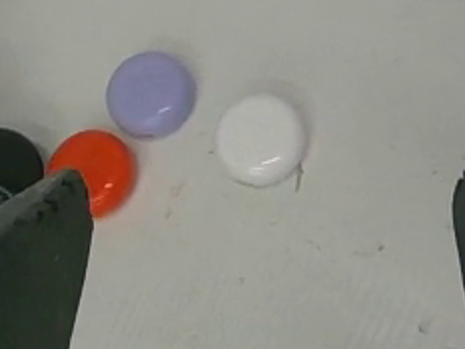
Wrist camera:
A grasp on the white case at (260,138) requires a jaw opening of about 1.9 in.
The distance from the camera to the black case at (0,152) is 16.8 in.
